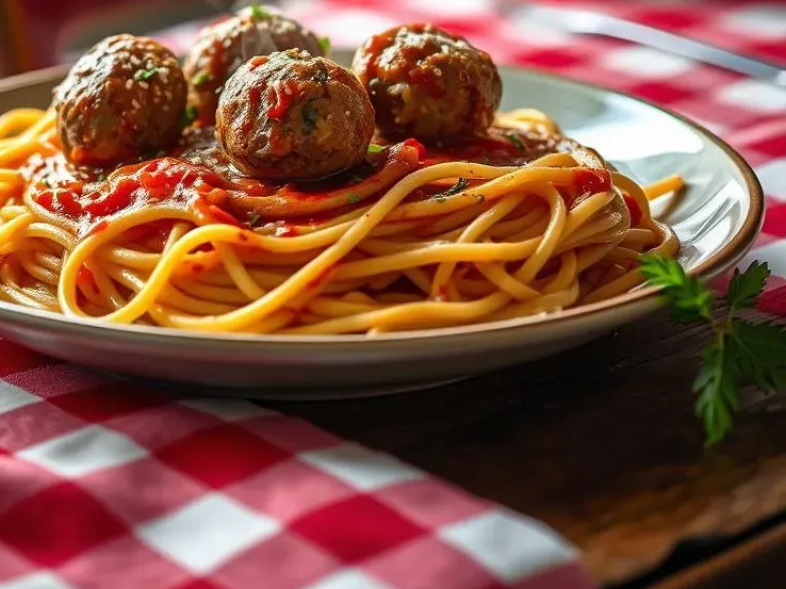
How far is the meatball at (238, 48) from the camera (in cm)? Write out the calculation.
Edges: (192, 123), (327, 41)
Real size: about 4.8 cm
Size in pixels = sqrt((327 - 192)^2 + (123 - 41)^2) = 158 px
Focal length: about 2630 px
Distance = focal length * real size / size in pixels = 2630 * 4.8 / 158 = 79.9 cm
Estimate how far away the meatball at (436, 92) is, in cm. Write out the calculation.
Edges: (353, 71), (498, 71)
Real size: about 4.3 cm
Size in pixels = 498 - 353 = 145 px
Distance = focal length * real size / size in pixels = 2630 * 4.3 / 145 = 78.0 cm
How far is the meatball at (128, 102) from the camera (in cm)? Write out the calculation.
Edges: (114, 35), (114, 167)
Real size: about 3.9 cm
Size in pixels = 167 - 35 = 132 px
Distance = focal length * real size / size in pixels = 2630 * 3.9 / 132 = 77.7 cm
